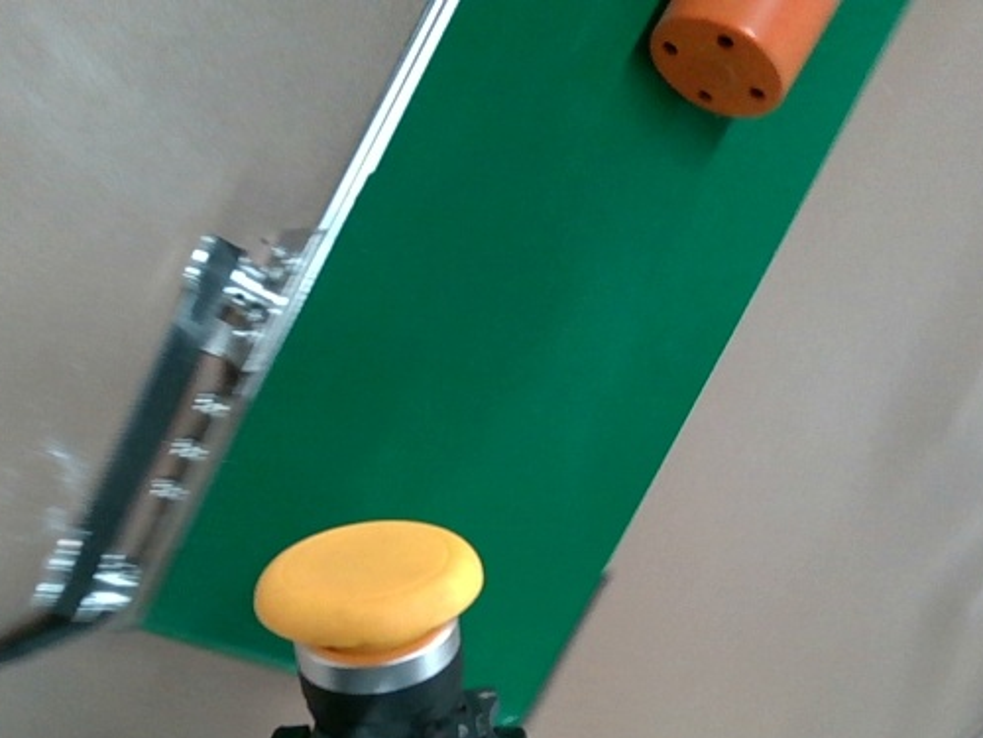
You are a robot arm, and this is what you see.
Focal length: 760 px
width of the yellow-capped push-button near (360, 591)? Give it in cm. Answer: about 3.8 centimeters
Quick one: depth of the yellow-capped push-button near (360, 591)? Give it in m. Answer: about 0.124 meters
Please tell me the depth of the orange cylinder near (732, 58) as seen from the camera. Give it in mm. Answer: about 220 millimeters
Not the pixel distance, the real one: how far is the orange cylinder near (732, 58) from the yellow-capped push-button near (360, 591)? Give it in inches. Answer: about 7.7 inches
